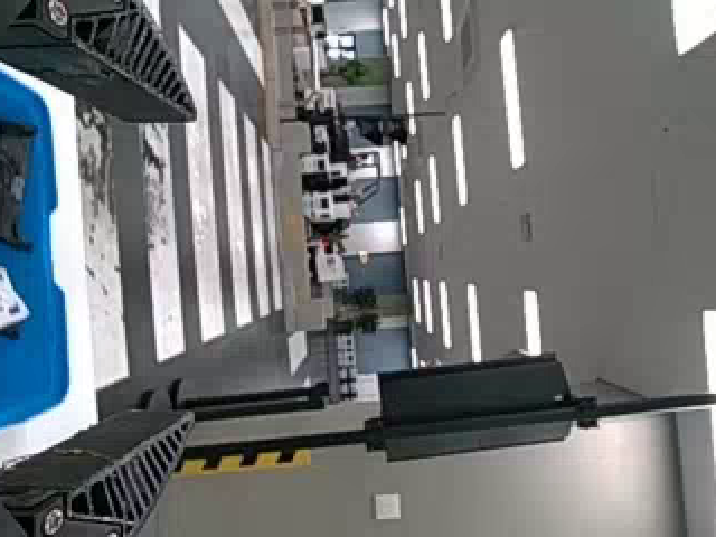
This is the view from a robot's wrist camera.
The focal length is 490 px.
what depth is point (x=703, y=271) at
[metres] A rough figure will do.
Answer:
It's about 2.1 m away.
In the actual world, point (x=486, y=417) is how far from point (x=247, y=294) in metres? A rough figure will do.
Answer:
Straight line: 3.4 m.
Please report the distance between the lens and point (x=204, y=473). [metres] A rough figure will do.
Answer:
Somewhere near 2.4 m.
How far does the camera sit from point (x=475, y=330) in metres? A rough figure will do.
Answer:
6.6 m or so.
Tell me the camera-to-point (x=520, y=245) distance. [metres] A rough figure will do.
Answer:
Estimated at 4.7 m.
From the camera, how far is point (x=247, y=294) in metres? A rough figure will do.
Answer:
I'd say 4.7 m.
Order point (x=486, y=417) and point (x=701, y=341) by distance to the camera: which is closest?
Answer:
Point (x=486, y=417) is nearer.
